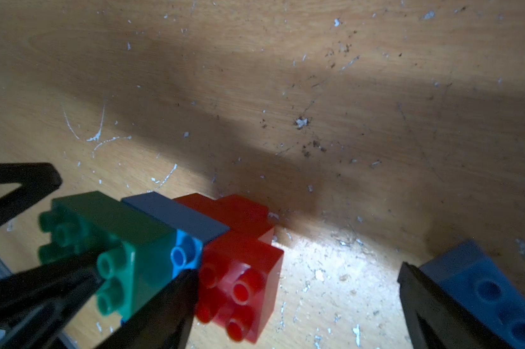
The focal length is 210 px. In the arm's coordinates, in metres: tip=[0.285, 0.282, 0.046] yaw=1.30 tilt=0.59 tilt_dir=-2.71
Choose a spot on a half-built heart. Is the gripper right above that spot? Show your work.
Half-built heart: pixel (236, 258)
Going straight down, the gripper lands at: (319, 244)
Gap right in the image ≈ -0.019 m
Gap up in the image ≈ 0.012 m (measured in the arm's xy plane; from this camera angle, the point appears below the landing spot)
Image right, in the arm's axes = (cos(yaw), sin(yaw)) = (cos(1.30), sin(1.30)) = (0.267, 0.964)
Image up, in the arm's axes = (-sin(yaw), cos(yaw)) = (-0.964, 0.267)
Move = gap right × image right + gap up × image up = -0.019 × (0.267, 0.964) + 0.012 × (-0.964, 0.267) = (-0.017, -0.015) m
Target = tip + move = (0.285, 0.282) + (-0.017, -0.015) = (0.268, 0.267) m
Distance to move = √((-0.017)² + (-0.015)²) = 0.023 m
Lined up (within 0.02 m)? 0.023 ≥ 0.02, so no
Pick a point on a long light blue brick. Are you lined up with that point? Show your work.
Long light blue brick: pixel (489, 291)
Going straight down, the gripper lands at: (319, 244)
Gap right in the image ≈ 0.075 m
Gap up in the image ≈ 0.003 m
Image right, in the arm's axes = (cos(yaw), sin(yaw)) = (cos(1.30), sin(1.30)) = (0.267, 0.964)
Image up, in the arm's axes = (-sin(yaw), cos(yaw)) = (-0.964, 0.267)
Move = gap right × image right + gap up × image up = 0.075 × (0.267, 0.964) + 0.003 × (-0.964, 0.267) = (0.017, 0.073) m
Target = tip + move = (0.285, 0.282) + (0.017, 0.073) = (0.302, 0.355) m
Distance to move = √(0.017² + 0.073²) = 0.075 m
Lined up (within 0.02 m)? 0.075 ≥ 0.02, so no
